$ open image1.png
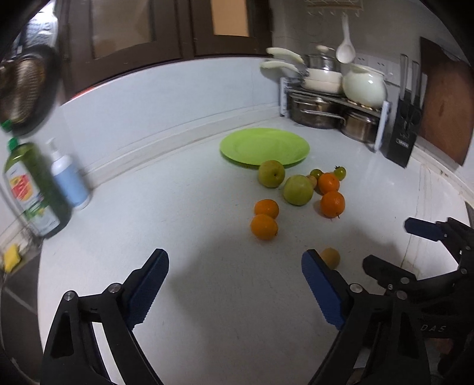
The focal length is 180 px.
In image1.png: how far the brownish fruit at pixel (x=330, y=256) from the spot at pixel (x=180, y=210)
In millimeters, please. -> Straight line: 243 mm.
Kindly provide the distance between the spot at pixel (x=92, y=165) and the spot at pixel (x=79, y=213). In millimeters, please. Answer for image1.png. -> I'd say 141 mm.
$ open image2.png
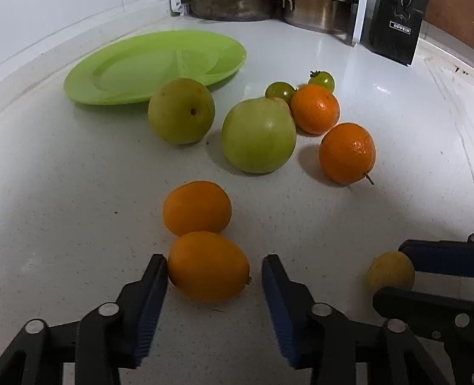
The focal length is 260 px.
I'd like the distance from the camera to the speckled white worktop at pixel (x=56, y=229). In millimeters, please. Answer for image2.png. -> It's roughly 143 mm from the lens.
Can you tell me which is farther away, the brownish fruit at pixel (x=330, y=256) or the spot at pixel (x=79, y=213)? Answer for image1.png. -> I think the spot at pixel (x=79, y=213).
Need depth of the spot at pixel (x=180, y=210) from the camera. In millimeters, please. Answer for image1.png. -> Looks like 304 mm.
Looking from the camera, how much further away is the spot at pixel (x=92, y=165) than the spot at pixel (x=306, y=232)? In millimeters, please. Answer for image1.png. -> Depth difference is 125 mm.
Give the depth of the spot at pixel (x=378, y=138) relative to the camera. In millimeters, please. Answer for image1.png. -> It's about 392 mm away.
